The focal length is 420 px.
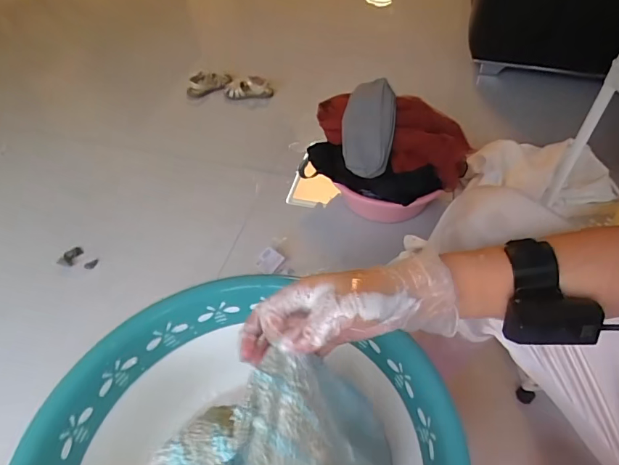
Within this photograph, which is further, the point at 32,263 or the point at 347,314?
the point at 32,263

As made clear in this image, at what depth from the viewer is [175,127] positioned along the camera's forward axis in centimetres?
123.3

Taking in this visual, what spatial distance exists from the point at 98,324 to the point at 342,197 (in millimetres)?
601

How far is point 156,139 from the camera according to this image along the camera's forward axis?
3.960 feet

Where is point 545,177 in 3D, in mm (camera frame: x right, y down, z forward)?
(637, -149, 1085)

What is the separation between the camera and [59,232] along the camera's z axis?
1014 millimetres

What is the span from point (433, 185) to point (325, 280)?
694 millimetres

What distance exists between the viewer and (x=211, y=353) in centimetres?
53.8

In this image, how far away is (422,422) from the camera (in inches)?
15.41

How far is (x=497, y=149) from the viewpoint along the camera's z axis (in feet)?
3.711

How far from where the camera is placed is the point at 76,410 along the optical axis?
410 millimetres

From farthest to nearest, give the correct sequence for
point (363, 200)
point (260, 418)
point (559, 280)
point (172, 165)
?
1. point (172, 165)
2. point (363, 200)
3. point (559, 280)
4. point (260, 418)

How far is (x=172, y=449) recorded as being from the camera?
25.7 centimetres

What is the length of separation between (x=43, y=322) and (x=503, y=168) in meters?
1.135

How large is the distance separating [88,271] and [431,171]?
31.16 inches

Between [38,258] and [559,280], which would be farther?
[38,258]

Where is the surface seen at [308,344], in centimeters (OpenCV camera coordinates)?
(0.0, 7.9, 30.1)

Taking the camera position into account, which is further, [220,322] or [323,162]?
[323,162]

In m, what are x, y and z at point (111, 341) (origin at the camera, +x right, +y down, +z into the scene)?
(-0.191, 0.106, 0.433)

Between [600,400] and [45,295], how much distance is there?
3.271 ft

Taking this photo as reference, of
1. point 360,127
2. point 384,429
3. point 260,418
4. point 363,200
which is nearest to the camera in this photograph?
point 260,418

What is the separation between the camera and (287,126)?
4.214 feet

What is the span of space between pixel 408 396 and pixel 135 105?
1619 millimetres
